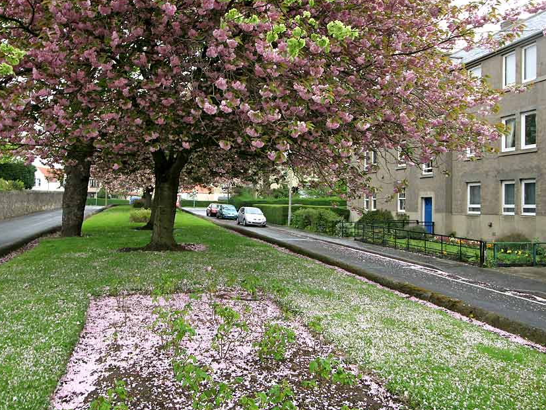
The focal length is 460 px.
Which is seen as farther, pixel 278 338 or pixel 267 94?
pixel 267 94

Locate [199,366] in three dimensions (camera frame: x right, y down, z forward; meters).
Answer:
(-0.85, 1.85, 5.30)

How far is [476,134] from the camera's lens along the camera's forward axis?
11290 millimetres

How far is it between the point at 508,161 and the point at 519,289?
507 inches

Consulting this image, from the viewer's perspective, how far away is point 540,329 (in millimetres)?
7341

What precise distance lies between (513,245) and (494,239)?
5393 mm

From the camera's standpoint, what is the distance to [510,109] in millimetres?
23209

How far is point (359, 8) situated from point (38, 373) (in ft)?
26.9

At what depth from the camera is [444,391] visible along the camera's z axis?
4.75m

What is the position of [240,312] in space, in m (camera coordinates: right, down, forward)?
(-0.55, 1.82, 7.82)

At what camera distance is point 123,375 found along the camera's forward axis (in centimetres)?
505

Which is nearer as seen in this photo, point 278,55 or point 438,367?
point 438,367

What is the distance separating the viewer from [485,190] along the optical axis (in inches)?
976

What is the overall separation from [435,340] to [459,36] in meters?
7.18

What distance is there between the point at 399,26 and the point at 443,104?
2.18 m

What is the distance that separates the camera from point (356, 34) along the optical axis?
6.64 metres

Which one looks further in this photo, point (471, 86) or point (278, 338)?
point (471, 86)

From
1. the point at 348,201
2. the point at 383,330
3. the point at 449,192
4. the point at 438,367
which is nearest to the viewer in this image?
the point at 438,367

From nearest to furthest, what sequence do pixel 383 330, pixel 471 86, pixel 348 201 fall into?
pixel 383 330 < pixel 471 86 < pixel 348 201

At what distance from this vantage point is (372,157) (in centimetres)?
3831

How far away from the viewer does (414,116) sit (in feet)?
31.0

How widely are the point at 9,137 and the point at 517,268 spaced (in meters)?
16.5

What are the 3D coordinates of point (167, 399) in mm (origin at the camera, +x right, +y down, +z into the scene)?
(-1037, 1899, 4510)
